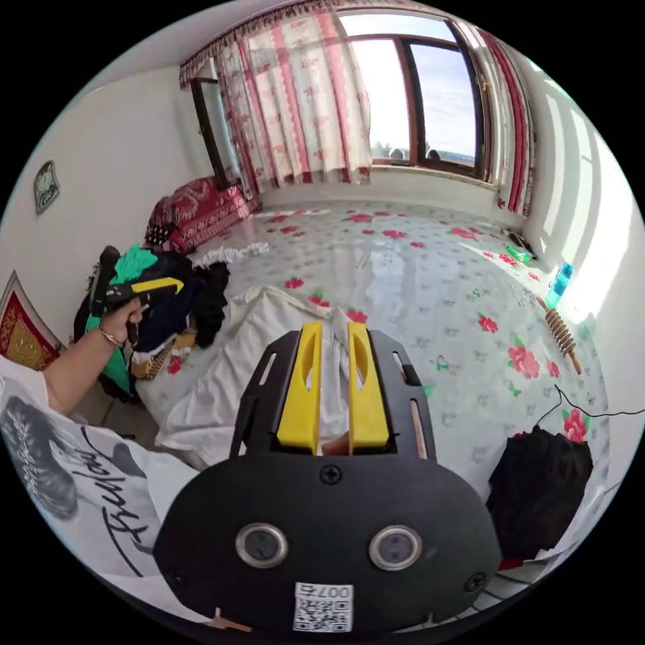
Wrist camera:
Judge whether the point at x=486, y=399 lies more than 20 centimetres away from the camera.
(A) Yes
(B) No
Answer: (A)
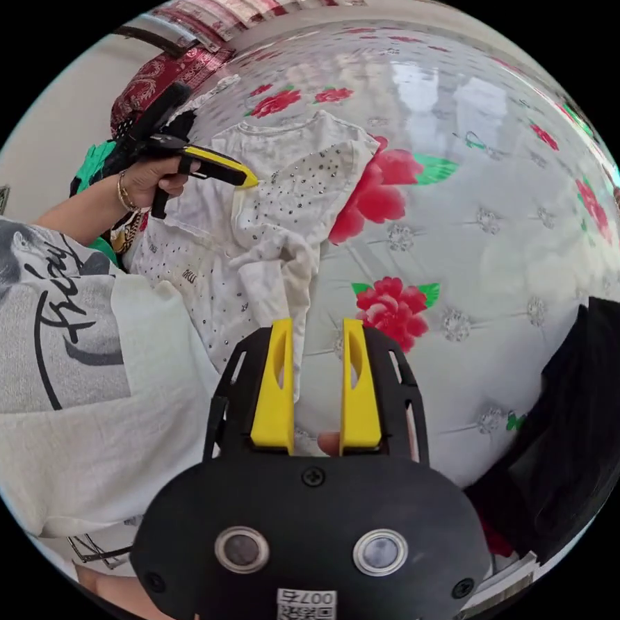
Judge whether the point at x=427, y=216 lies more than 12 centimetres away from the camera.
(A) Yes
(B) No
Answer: (A)
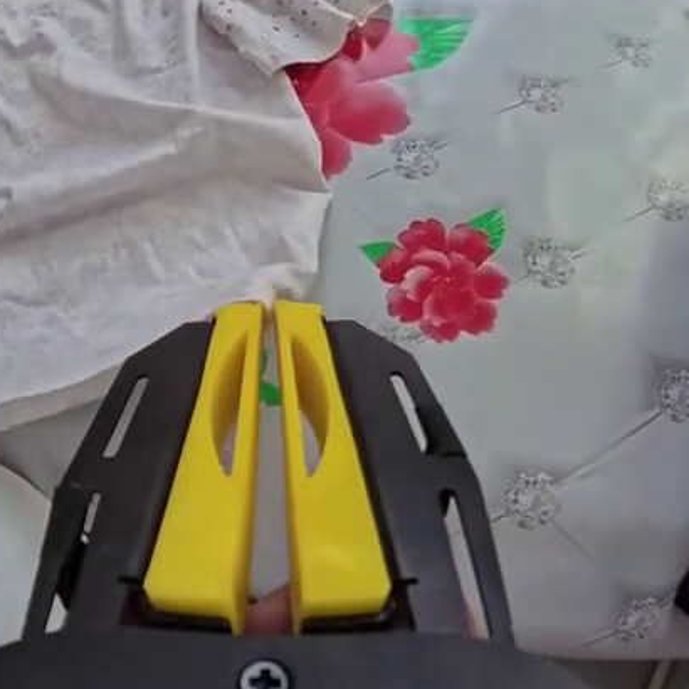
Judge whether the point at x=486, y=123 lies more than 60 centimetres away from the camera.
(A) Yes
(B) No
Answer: (B)
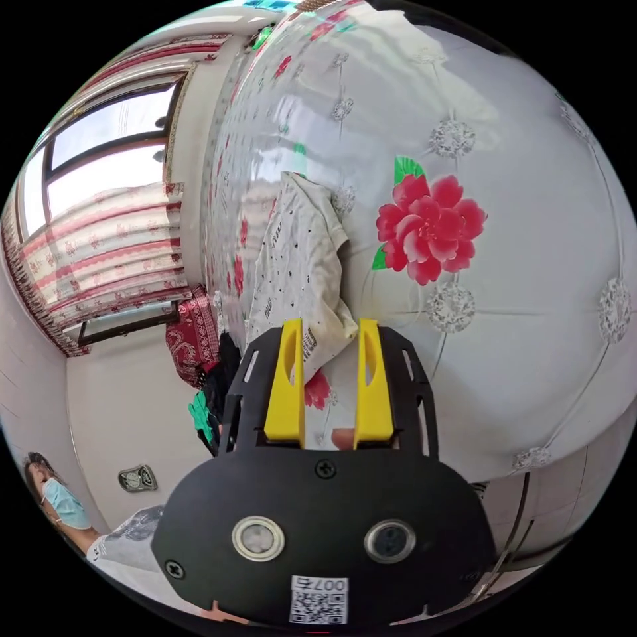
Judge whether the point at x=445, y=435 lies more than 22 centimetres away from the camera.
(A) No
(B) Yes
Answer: (A)
